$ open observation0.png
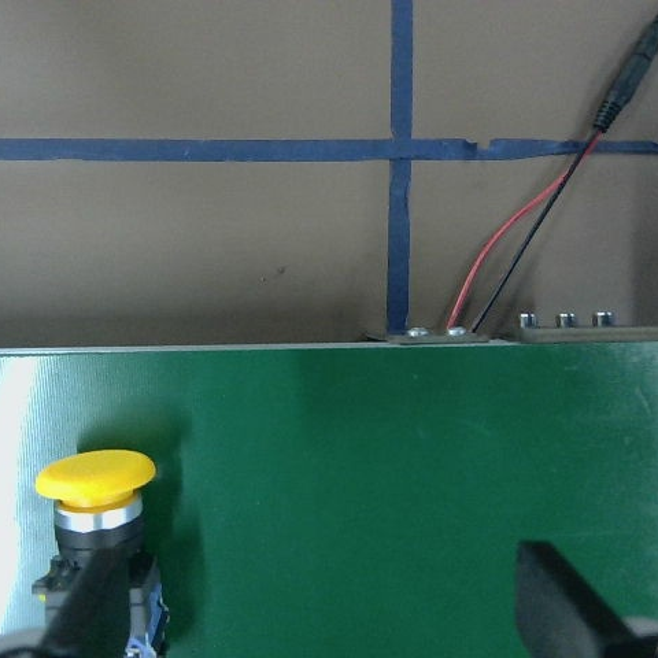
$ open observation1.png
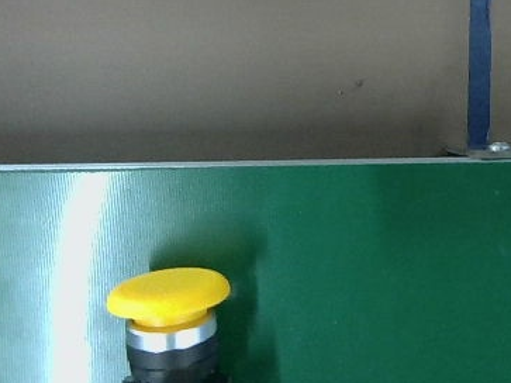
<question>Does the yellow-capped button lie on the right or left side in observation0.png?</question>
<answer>left</answer>
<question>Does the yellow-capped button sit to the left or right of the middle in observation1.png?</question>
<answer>left</answer>
